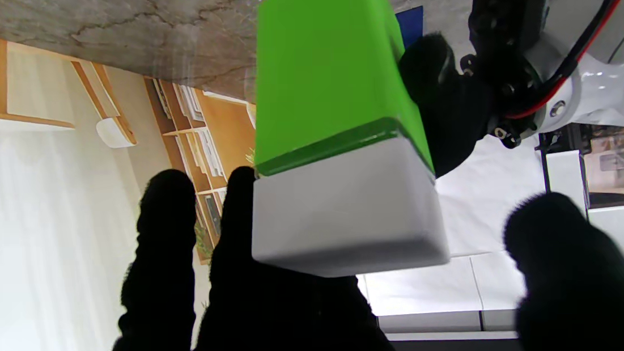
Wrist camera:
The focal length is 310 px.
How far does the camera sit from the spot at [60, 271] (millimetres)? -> The depth is 332 millimetres.
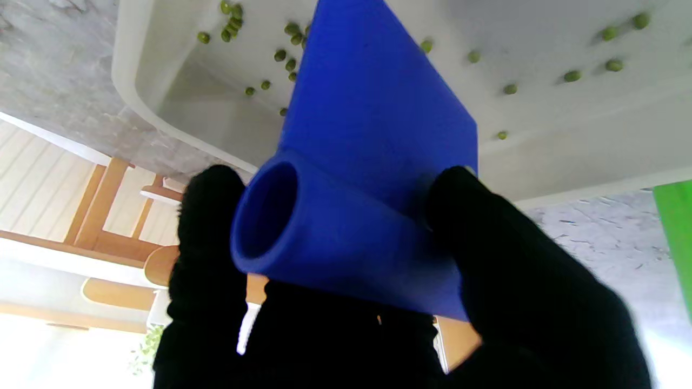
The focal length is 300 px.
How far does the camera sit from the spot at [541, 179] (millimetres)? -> The depth is 183 millimetres.
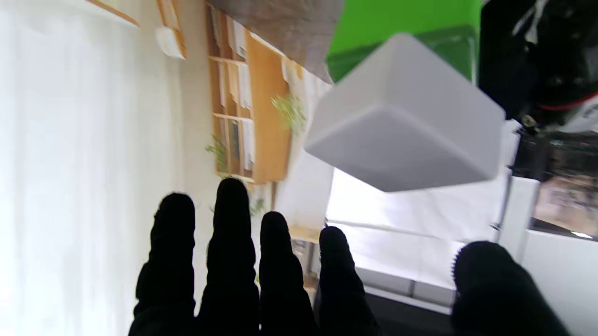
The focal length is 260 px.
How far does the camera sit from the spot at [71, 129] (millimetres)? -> The depth is 301 millimetres.
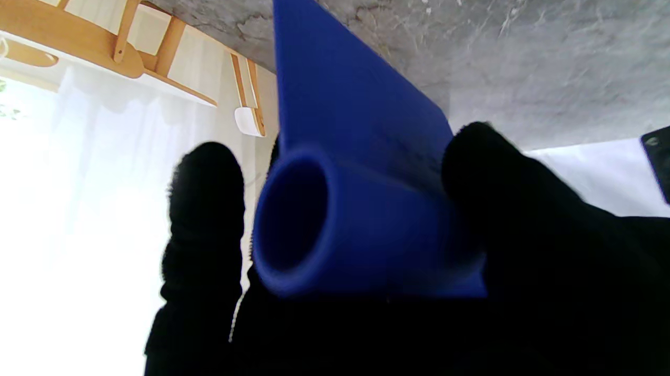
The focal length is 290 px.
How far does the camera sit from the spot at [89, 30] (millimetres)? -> The depth is 312 millimetres.
